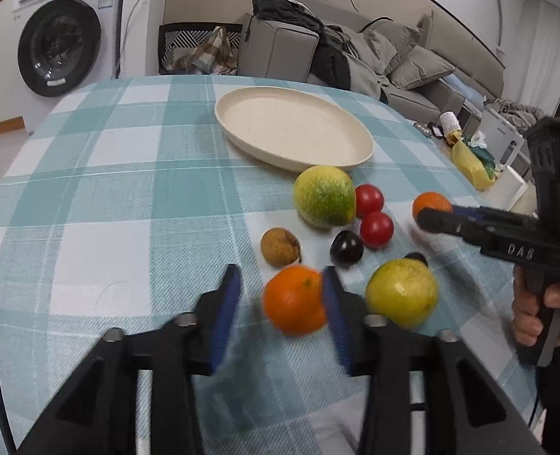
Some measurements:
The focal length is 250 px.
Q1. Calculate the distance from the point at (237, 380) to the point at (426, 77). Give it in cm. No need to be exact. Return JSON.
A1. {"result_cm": 206}

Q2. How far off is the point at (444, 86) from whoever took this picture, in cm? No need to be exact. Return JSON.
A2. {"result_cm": 140}

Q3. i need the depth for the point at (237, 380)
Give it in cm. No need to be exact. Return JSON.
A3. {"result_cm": 14}

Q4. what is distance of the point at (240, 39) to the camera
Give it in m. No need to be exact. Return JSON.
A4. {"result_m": 1.41}

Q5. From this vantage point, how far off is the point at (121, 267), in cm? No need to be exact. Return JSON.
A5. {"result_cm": 17}

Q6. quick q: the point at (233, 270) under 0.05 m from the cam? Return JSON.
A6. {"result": false}

